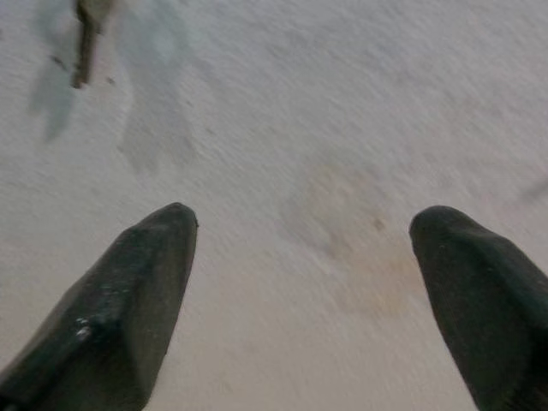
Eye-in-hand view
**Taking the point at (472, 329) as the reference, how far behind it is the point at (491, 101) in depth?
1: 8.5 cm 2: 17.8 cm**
1

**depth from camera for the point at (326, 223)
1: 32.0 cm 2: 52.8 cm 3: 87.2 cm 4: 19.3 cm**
4

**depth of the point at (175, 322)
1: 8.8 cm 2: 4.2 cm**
1

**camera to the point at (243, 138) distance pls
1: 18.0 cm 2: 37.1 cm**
1

